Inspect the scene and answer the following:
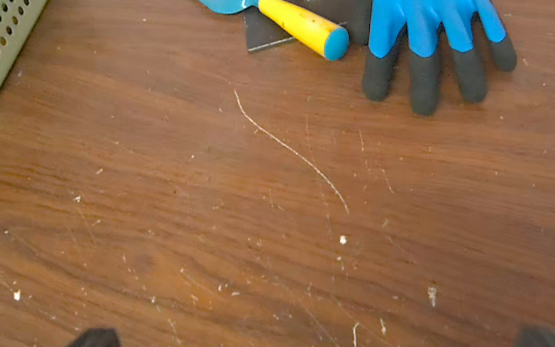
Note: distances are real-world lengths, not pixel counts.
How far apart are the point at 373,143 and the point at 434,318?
11.1cm

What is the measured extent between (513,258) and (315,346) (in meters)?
0.118

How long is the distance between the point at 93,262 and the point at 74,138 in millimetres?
120

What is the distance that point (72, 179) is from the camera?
355 mm

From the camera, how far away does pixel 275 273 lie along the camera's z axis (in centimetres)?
27.4

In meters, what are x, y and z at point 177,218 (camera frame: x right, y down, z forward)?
(-0.068, 0.027, 0.312)

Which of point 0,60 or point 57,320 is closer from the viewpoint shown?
point 57,320

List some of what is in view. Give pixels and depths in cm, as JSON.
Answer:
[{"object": "yellow handle", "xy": [268, 3], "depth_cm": 37.1}]

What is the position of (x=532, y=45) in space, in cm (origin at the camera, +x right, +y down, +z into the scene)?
(19.4, -9.1, 30.7)

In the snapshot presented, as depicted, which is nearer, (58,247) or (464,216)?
(464,216)

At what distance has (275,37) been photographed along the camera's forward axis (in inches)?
14.64

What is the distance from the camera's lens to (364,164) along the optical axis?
0.294 m

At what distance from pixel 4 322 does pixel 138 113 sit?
0.165 meters

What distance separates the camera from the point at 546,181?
257 mm

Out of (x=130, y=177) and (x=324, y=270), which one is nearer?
(x=324, y=270)

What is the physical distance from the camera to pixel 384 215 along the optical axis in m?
0.273

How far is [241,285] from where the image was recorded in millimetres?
276

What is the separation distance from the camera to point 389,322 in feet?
0.800
